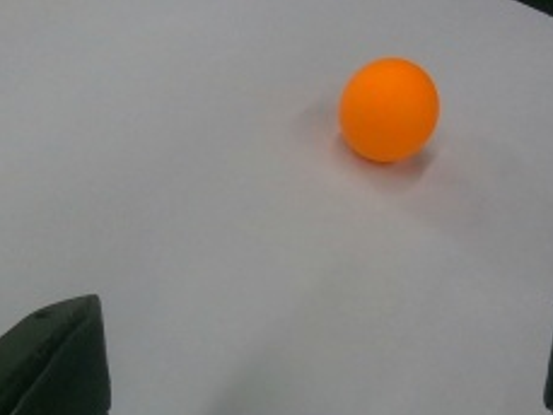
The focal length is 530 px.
**Give me the width of the ball, please. Use cm.**
3.9 centimetres

